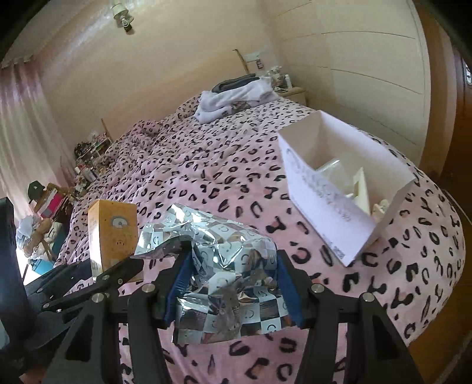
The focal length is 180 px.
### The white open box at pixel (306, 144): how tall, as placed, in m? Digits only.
0.176

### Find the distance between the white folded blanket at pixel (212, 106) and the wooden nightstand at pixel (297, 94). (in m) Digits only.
1.009

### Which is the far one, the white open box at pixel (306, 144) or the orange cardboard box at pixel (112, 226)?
white open box

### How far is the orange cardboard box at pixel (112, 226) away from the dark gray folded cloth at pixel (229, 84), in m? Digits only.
1.106

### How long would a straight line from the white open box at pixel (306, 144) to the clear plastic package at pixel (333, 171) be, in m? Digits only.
0.069

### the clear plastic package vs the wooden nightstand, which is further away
wooden nightstand

